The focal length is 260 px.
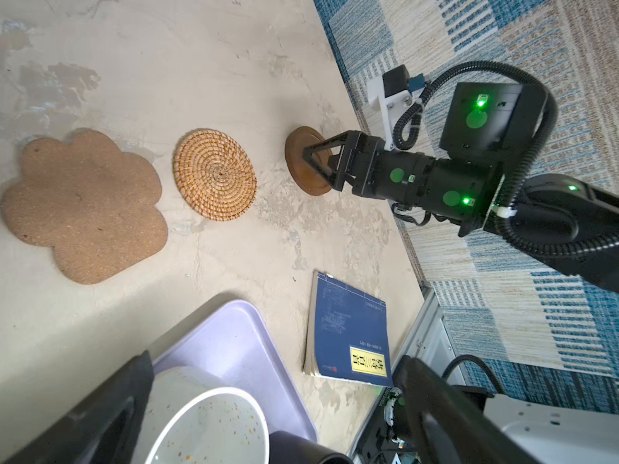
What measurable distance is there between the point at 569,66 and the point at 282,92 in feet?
1.400

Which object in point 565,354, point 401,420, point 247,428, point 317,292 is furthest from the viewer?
point 565,354

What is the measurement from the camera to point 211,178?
29.4cm

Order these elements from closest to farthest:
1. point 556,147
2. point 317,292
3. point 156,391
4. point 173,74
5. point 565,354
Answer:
point 156,391, point 173,74, point 317,292, point 556,147, point 565,354

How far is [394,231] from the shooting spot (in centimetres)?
60.7

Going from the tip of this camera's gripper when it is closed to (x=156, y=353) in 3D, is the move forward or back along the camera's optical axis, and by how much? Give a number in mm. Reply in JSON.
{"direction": "forward", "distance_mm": 133}

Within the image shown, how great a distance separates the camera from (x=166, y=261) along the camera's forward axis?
24.8 cm

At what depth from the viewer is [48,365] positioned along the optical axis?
17.4cm

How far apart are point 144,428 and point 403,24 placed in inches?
26.89

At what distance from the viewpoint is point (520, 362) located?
0.638 m

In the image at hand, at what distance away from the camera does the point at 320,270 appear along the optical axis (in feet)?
1.341

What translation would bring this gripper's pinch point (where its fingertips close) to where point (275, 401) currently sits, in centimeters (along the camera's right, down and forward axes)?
(-2.9, 13.8, 21.2)

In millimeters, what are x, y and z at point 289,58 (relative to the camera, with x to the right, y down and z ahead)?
(-38, -285, 447)

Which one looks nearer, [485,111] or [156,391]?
[156,391]

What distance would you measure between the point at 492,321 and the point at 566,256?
1.537 ft

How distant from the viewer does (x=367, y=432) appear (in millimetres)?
413

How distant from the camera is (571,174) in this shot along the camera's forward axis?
1.561 feet

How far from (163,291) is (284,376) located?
6.77 inches

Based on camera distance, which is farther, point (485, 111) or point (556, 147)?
point (556, 147)

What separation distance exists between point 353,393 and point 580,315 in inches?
17.66

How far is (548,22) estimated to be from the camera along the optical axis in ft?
1.398

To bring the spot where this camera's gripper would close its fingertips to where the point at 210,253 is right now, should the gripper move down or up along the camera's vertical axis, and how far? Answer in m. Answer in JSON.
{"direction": "up", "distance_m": 0.026}

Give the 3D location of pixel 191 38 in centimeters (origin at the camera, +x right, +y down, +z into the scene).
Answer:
(-15.3, -23.3, 31.1)

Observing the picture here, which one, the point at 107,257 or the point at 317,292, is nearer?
the point at 107,257

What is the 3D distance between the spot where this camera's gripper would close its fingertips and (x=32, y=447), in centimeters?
6.5

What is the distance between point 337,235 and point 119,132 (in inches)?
13.21

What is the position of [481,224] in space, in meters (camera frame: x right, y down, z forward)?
(0.170, -0.007, 0.286)
